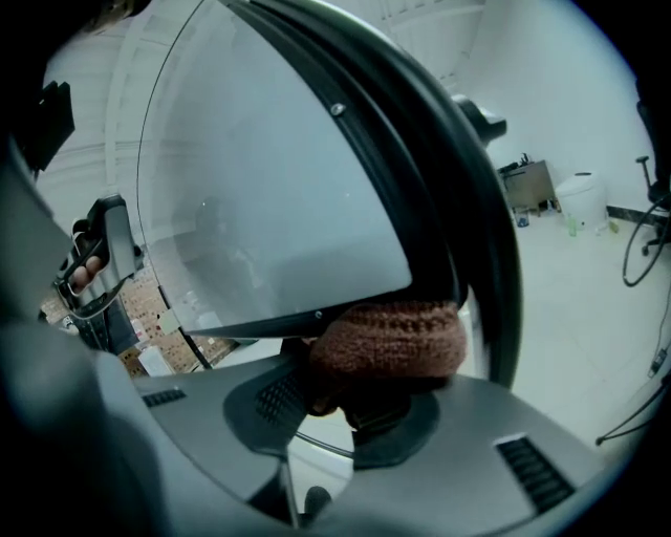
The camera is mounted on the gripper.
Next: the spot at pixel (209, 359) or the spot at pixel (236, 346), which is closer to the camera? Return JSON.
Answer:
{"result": "spot at pixel (209, 359)"}
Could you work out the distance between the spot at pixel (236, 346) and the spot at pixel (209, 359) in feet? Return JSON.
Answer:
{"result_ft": 1.9}
